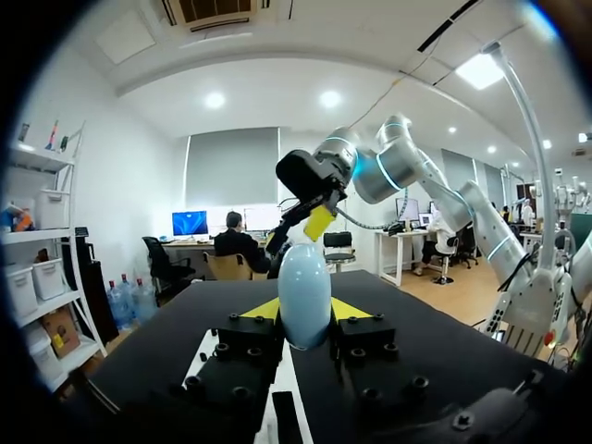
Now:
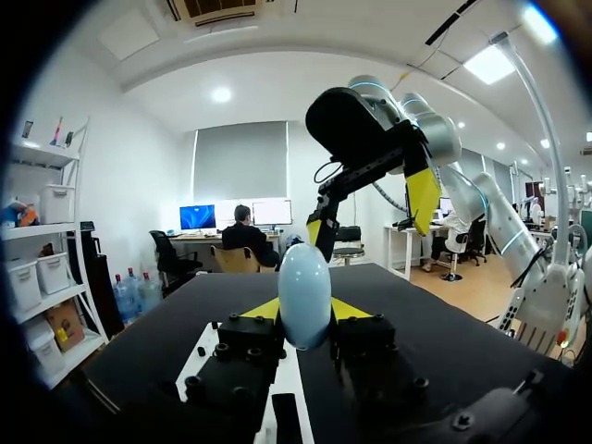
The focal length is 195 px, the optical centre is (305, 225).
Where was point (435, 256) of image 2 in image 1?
[426, 260]
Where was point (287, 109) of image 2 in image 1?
[280, 114]
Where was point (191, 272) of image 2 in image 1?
[184, 278]
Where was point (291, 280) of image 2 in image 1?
moved
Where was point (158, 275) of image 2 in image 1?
[151, 281]
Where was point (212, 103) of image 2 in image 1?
[205, 108]
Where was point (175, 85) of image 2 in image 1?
[169, 90]
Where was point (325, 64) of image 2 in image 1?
[317, 71]
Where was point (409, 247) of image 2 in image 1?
[400, 251]
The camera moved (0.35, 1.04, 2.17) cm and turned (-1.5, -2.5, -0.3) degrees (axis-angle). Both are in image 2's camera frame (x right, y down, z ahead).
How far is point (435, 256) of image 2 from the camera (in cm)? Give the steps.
Match in image 1: (426, 260)
Lens distortion: too large to triangulate
Depth ~ 238.0 cm
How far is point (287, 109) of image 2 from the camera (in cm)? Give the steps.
Match in image 1: (280, 114)
Lens distortion: too large to triangulate
Depth ~ 248.0 cm
